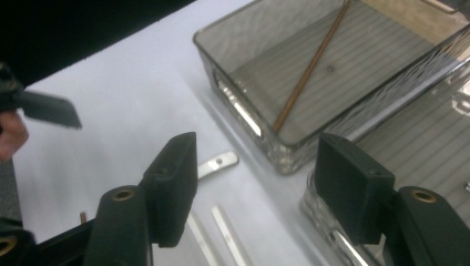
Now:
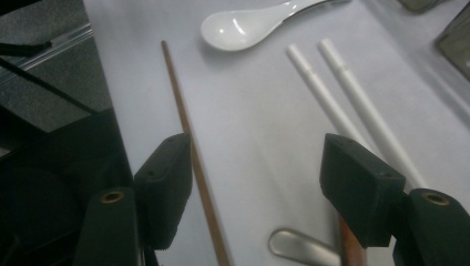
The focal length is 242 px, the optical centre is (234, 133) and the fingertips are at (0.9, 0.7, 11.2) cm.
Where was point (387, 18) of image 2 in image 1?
[266, 179]
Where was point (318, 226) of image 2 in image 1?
out of view
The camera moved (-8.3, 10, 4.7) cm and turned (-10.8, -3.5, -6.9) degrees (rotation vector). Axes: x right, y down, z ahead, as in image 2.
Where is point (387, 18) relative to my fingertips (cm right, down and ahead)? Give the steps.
Match in image 1: (266, 179)
Lens distortion: small
Without the rotation = (266, 179) rotated by (10.8, 3.5, 6.9) degrees = (277, 137)
Shift in y = 137 − 18 = 119 px
Pixels from centre = 137 − 133 = 4 px
Depth = (focal length × move down − pixels from centre × move ahead) / shift = (242 × 10 − 4 × 4.7) / 119 = (2420 − 18.8) / 119 = 2401.2 / 119 = 20.2 cm
Right of the camera ≈ 12.9 cm
Down from the camera ≈ -9.7 cm
Offset = (right, down, depth) − fingertips = (12.9, -9.7, 20.2) − (0.9, 0.7, 11.2) = (12.0, -10.4, 9.0) cm
Between the fingers? no
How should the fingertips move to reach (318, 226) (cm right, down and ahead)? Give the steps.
Match in image 1: out of view, so can't triangulate
Estimated depth ≈ 15.9 cm
Right of the camera = (x − centre x) × depth / focal length = (318 − 234) × 15.9 / 242 = 5.5 cm
Down from the camera = (y − centre y) × depth / focal length = (226 − 133) × 15.9 / 242 = 6.1 cm
Offset = (right, down, depth) − fingertips = (5.5, 6.1, 15.9) − (0.9, 0.7, 11.2) = (4.6, 5.4, 4.7) cm
Between the fingers? no
